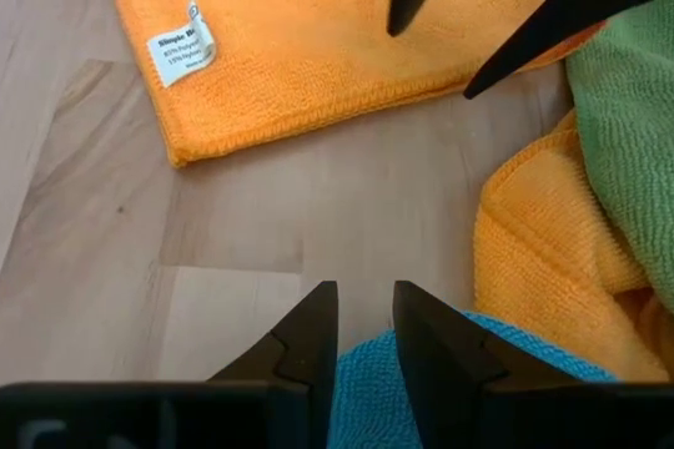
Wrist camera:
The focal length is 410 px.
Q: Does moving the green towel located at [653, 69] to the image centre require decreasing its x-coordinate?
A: yes
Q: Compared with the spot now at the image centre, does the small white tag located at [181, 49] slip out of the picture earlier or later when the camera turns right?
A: earlier
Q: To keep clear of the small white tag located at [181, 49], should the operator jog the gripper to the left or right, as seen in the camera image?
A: right
